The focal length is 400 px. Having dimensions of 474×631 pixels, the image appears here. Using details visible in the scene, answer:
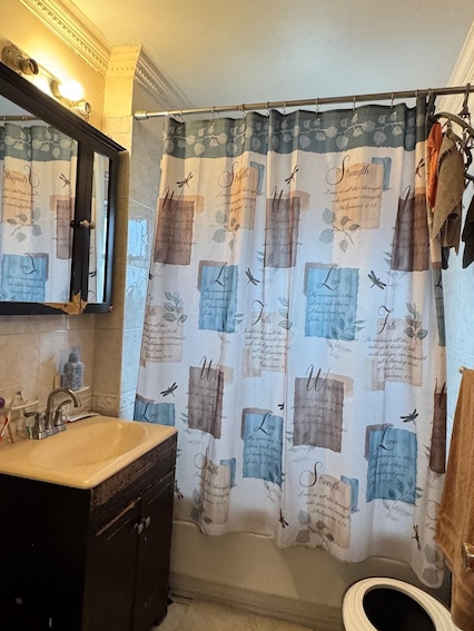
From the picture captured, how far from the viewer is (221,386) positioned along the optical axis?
1.84m

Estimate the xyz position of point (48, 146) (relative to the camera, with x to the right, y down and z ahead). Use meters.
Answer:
(-0.74, -0.67, 1.63)

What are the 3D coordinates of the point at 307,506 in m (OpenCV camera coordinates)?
(0.32, 0.84, 1.76)

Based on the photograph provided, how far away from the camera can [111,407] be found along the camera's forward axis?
6.60 ft

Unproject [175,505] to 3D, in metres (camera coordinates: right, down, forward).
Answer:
(-0.29, 0.93, 1.97)

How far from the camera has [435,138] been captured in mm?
1419

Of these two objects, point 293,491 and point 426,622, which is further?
point 293,491

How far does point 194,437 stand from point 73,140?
1409mm

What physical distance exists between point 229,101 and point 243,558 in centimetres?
235

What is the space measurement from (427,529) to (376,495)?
22cm

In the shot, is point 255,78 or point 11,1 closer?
point 11,1

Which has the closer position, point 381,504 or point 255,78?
point 381,504

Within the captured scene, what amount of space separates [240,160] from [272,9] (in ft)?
1.83

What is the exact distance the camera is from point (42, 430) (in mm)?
1605

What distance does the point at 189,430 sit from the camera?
6.26 ft

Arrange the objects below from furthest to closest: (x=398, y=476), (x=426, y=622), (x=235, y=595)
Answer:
(x=235, y=595)
(x=398, y=476)
(x=426, y=622)

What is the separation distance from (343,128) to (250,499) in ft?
5.57

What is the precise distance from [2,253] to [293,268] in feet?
3.63

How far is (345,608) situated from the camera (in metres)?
1.36

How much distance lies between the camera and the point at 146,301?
1.95 metres

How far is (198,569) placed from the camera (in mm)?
1968

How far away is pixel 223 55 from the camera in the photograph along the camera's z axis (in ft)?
5.96

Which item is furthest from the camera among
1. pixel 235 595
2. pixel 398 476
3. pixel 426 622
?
pixel 235 595
